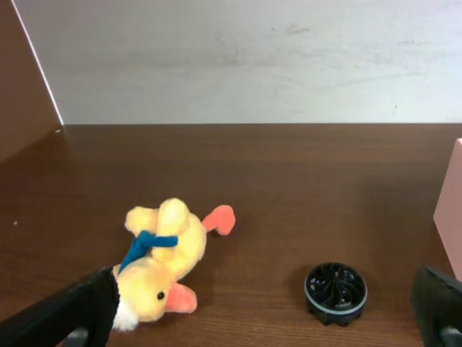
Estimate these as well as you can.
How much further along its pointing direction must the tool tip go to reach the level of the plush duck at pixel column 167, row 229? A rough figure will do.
Approximately 15 cm.

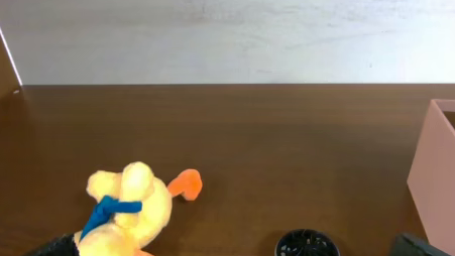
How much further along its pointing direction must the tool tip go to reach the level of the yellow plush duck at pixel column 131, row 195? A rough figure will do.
Approximately 16 cm.

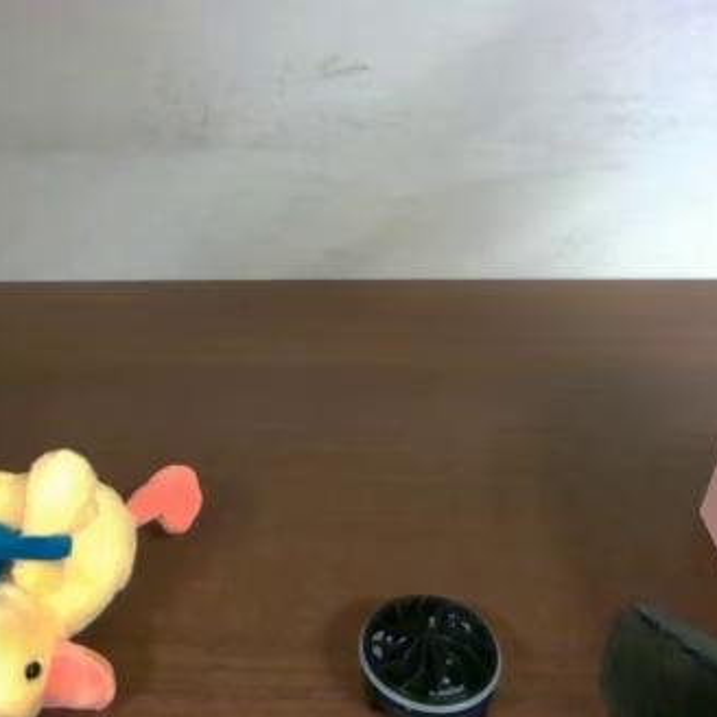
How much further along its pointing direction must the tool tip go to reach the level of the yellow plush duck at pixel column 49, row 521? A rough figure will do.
Approximately 16 cm.

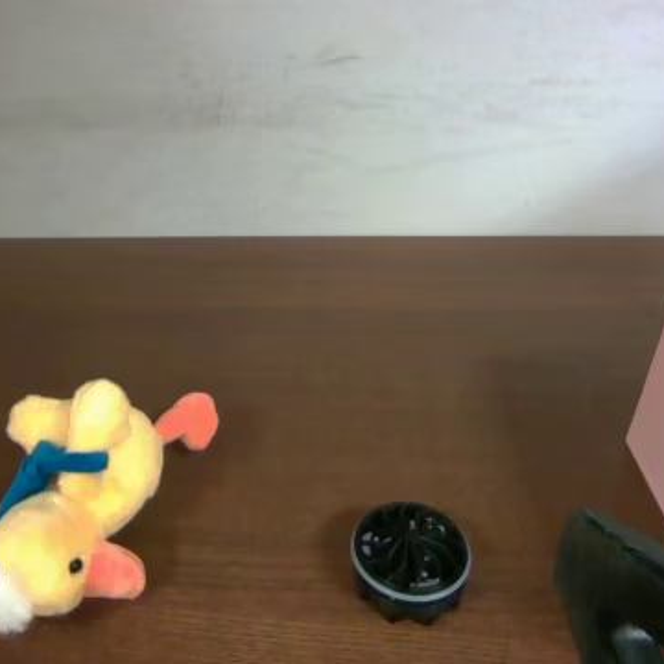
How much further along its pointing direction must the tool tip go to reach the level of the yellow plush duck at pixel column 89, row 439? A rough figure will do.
Approximately 16 cm.

